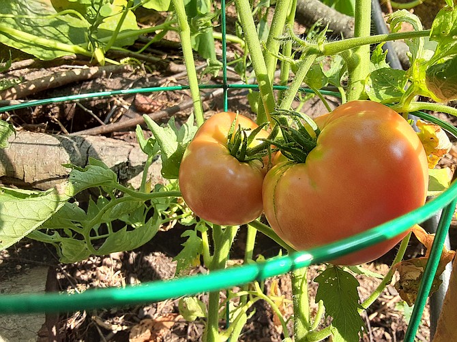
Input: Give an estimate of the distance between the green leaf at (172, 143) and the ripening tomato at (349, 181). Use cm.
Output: 15.0 cm.
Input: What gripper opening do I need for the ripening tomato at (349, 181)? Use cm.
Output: 9.3 cm.
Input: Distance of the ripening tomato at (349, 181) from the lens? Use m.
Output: 0.336 m.
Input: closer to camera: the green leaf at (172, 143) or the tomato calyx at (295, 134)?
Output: The tomato calyx.
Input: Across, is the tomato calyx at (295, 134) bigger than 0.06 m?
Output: No.
